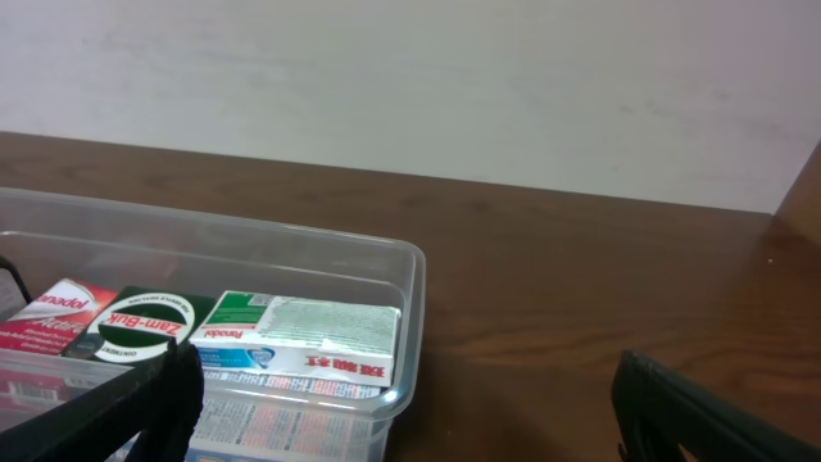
Work out how far left or right the container at x=116, y=244 is from the claw. left: 8.3 in
How far forward must the end effector still travel before its fingertips draw level with the container at x=116, y=244? about 7.5 in
